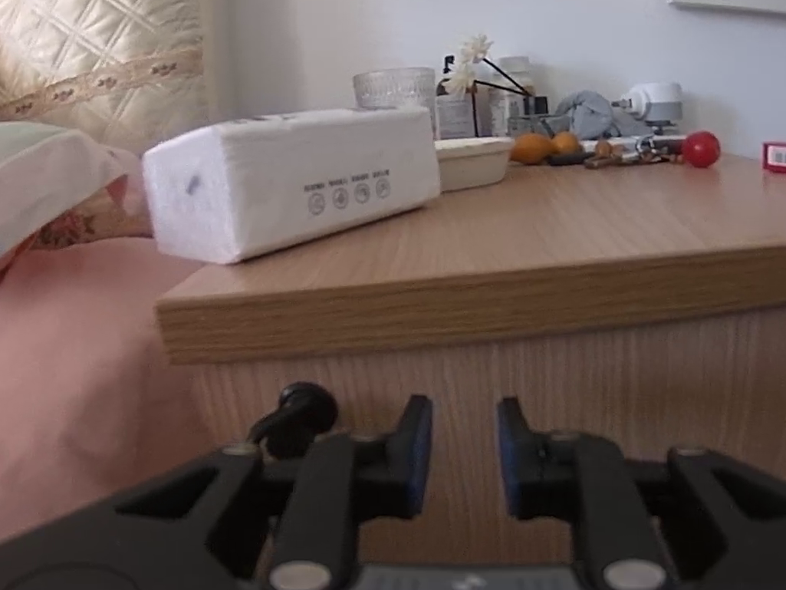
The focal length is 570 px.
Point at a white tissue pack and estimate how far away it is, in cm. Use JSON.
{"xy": [294, 182], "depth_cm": 23.5}
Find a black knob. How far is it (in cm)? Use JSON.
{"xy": [305, 409], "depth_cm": 19.4}
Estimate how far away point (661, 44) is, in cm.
60.4
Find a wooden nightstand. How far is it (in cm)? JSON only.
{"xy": [631, 236], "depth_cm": 21.5}
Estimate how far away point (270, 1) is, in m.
0.555
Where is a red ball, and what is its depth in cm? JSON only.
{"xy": [702, 149], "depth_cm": 41.2}
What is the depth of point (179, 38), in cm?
44.8
